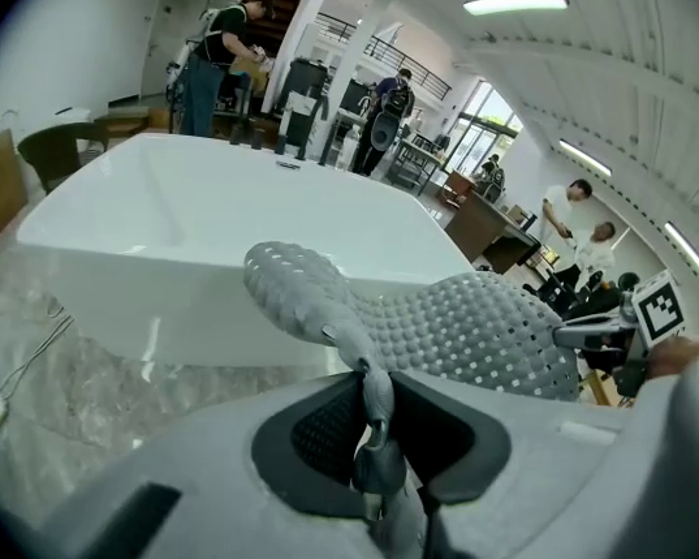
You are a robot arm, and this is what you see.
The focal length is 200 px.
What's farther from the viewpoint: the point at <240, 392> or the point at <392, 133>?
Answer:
The point at <392, 133>.
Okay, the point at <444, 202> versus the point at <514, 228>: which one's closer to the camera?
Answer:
The point at <514, 228>.
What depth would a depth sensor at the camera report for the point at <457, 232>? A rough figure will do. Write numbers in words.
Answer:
One hundred fifty-nine centimetres.
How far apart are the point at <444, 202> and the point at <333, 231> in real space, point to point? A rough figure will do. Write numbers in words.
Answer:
Four hundred forty centimetres.
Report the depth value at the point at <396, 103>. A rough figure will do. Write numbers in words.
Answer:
One hundred eighty-one centimetres.
